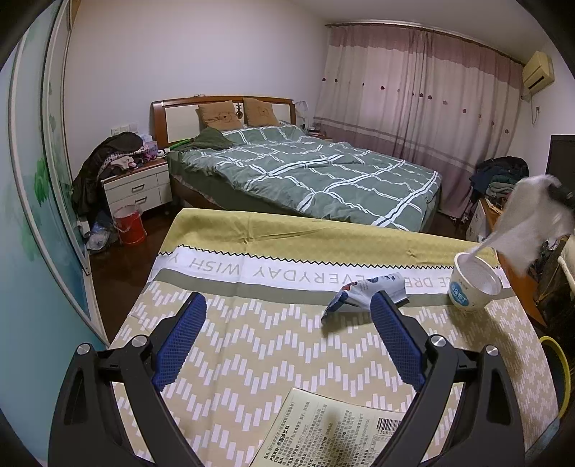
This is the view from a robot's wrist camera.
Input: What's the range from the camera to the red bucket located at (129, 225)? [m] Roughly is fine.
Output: Roughly 1.34 metres
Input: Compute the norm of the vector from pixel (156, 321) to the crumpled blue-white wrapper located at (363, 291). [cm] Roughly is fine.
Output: Roughly 23 centimetres
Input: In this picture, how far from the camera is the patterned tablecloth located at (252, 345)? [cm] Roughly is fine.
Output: Roughly 19 centimetres
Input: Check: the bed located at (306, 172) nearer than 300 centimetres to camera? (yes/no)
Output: Yes
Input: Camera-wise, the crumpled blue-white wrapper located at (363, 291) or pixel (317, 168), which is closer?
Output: The crumpled blue-white wrapper located at (363, 291)
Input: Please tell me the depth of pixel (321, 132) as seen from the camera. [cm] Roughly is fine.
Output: Roughly 327 centimetres
